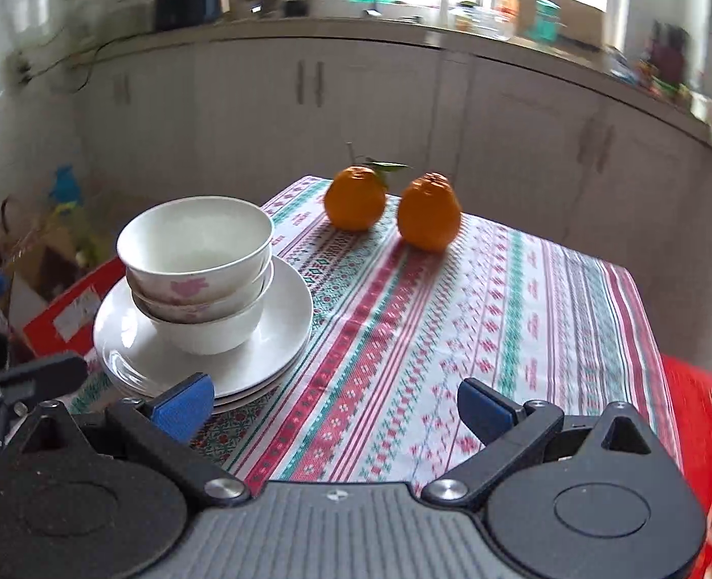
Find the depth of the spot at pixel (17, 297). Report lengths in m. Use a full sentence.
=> Seen from the camera, the spot at pixel (17, 297) lies at a depth of 0.684 m.
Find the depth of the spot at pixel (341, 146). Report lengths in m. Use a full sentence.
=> Seen from the camera, the spot at pixel (341, 146) lies at a depth of 1.099 m.
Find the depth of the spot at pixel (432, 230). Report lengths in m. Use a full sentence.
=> Seen from the camera, the spot at pixel (432, 230) lies at a depth of 0.431 m.
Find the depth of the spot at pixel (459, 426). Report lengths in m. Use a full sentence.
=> Seen from the camera, the spot at pixel (459, 426) lies at a depth of 0.274 m.
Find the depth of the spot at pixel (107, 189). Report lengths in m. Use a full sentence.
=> Seen from the camera, the spot at pixel (107, 189) lies at a depth of 1.453 m.
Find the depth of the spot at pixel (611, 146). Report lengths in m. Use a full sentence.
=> Seen from the camera, the spot at pixel (611, 146) lies at a depth of 0.817 m.
